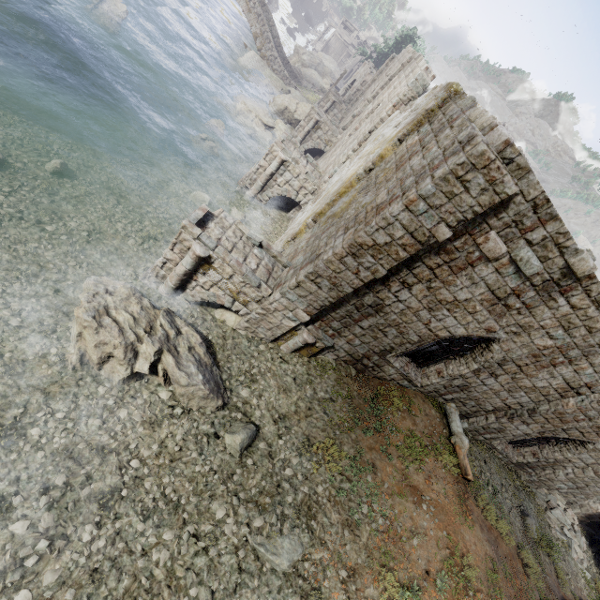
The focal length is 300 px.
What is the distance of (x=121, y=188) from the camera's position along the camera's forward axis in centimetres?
1256

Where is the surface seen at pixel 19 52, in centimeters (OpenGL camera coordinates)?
(-1266, 1118, -1352)

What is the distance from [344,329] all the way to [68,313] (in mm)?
8157

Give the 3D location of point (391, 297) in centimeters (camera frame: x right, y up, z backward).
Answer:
(271, 7, -890)

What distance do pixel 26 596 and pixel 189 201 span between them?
13710 millimetres

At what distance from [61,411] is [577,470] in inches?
766

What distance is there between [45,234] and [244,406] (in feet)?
26.8

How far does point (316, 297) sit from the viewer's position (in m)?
9.07

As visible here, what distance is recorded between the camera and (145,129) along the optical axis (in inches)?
632

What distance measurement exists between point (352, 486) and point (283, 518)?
2201 mm

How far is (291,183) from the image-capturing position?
1658cm

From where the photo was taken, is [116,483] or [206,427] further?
[206,427]

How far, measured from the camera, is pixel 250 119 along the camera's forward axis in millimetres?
23375

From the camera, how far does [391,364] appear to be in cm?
1085

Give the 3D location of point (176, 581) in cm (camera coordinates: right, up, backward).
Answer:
(-250, -572, -609)

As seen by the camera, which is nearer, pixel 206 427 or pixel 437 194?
pixel 437 194

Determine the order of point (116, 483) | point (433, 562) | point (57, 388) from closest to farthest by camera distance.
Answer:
point (116, 483)
point (57, 388)
point (433, 562)

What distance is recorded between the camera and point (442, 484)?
930cm

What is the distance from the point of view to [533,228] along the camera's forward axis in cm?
682

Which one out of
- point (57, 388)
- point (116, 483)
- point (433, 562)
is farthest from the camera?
point (433, 562)

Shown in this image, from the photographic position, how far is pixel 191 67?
952 inches

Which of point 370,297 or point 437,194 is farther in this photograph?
point 370,297

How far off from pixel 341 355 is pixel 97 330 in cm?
761
